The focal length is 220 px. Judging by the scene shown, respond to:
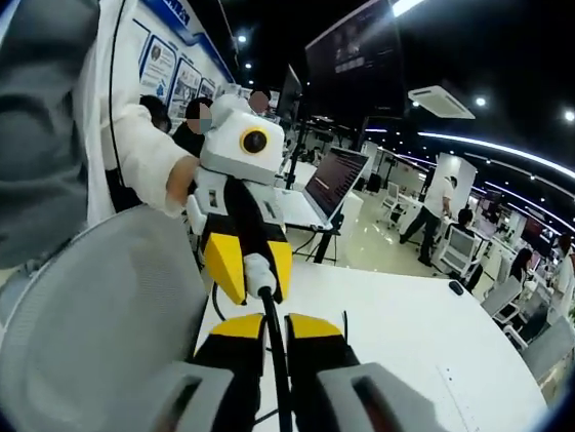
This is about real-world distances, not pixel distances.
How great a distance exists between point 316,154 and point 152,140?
473.1cm

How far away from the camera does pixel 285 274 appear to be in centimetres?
15.1

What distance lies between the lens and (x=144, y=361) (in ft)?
0.681

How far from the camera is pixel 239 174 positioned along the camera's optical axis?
8.25 inches

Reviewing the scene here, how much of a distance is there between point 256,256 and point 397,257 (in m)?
3.400

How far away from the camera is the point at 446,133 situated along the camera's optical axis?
385.2cm

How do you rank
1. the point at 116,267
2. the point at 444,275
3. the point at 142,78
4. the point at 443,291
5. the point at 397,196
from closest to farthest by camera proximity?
the point at 116,267, the point at 443,291, the point at 142,78, the point at 444,275, the point at 397,196

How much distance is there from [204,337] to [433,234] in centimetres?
374.2

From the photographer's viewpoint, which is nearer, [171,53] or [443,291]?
[443,291]

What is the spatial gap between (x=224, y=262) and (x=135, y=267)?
0.222 metres

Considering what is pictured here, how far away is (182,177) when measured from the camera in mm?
239

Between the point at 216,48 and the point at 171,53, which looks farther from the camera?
the point at 216,48

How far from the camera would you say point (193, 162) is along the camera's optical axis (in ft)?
0.796

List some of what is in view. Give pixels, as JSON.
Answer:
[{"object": "black cable", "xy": [276, 361]}]

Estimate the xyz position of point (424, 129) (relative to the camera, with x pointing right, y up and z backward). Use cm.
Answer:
(348.7, 217.1, -432.1)

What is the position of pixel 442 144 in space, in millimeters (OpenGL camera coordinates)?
(4237, 1956, -4522)

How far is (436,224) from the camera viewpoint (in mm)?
2988

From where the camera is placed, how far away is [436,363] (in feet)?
1.181
